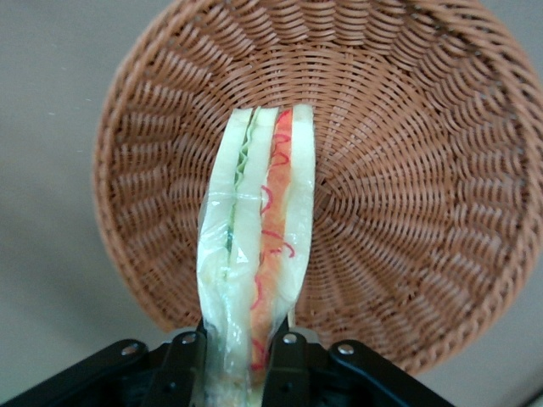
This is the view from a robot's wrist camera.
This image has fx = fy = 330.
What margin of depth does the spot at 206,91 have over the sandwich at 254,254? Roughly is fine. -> 10 centimeters
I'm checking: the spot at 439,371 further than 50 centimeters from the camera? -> no
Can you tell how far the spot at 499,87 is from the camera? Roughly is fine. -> 18 centimeters
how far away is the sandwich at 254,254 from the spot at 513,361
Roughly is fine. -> 29 centimeters
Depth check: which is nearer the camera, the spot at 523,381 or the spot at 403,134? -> the spot at 403,134
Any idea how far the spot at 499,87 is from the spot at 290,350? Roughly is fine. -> 18 centimeters
